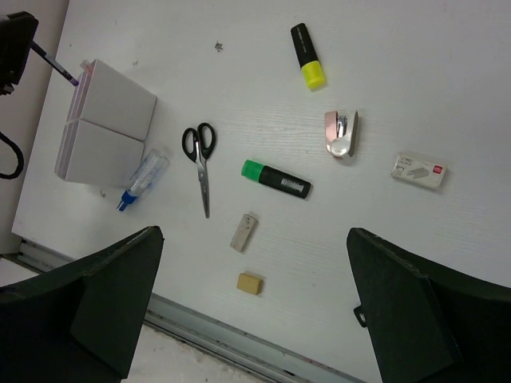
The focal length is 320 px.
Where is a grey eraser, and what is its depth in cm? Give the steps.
Position in the image: (244, 232)
Edge pixels: (235, 249), (252, 215)
Size in the image = √((252 - 235)² + (249 - 215)²) = 38 px
True size ≈ 5.5 cm
Distance = focal length × true size / size in the image = 320 × 5.5 / 38 = 46.3 cm
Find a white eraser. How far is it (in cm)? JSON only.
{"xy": [419, 170], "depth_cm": 36.4}
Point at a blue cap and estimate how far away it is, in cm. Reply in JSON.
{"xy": [128, 197], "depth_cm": 55.2}
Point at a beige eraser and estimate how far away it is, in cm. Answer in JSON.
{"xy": [250, 282], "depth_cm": 44.1}
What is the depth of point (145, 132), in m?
0.58
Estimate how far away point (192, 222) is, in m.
0.51
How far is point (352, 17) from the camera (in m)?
0.44
